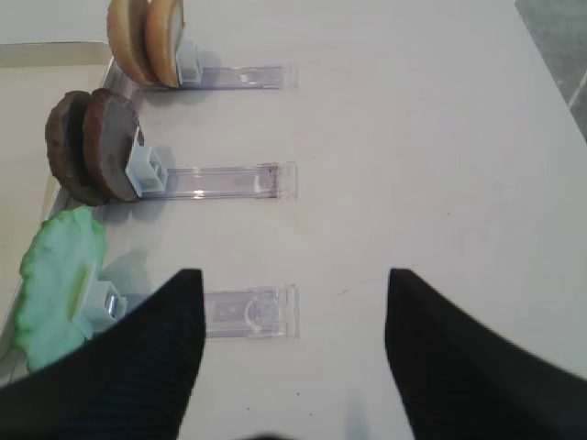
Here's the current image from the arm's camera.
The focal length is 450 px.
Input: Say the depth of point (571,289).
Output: It's 336 millimetres away.
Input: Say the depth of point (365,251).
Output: It's 361 millimetres away.
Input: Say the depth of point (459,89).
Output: It's 473 millimetres away.
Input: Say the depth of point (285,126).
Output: It's 450 millimetres away.
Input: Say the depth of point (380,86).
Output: It's 481 millimetres away.
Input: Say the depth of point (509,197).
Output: It's 388 millimetres away.
